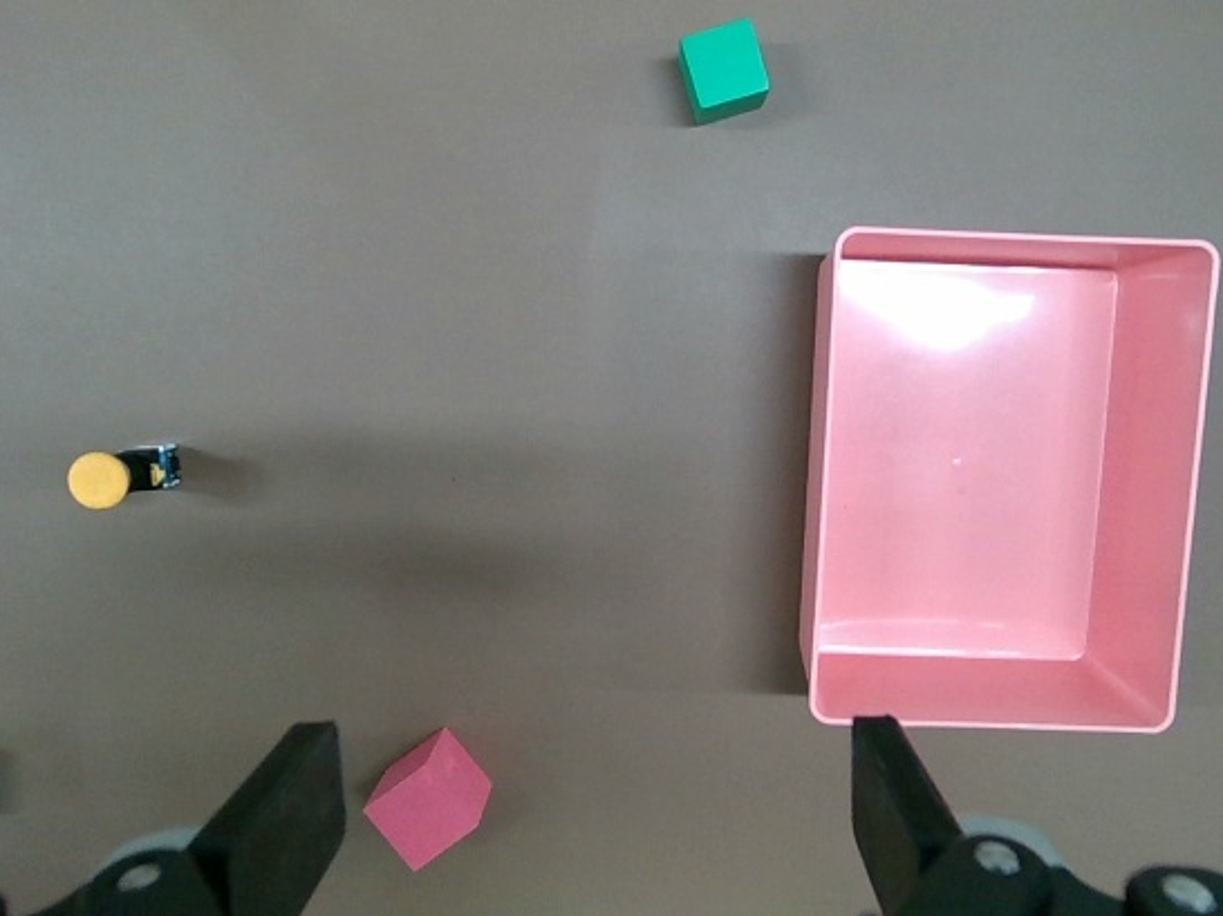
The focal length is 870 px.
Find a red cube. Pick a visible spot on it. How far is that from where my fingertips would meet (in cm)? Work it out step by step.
Where the fingertips would meet: pixel (597, 731), depth ≈ 16.4 cm
Red cube: pixel (426, 796), depth ≈ 60.5 cm
Ahead = object depth − fingertip depth = 60.5 − 16.4 = 44.1 cm
Right of the fingertips ≈ -14.9 cm
Down from the fingertips ≈ 20.7 cm
Total distance = √(ahead² + right² + down²) = √(44.1² + (-14.9)² + 20.7²) = 50.9 cm
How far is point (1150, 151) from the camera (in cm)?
62.2
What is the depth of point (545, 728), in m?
0.670
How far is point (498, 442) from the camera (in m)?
0.647
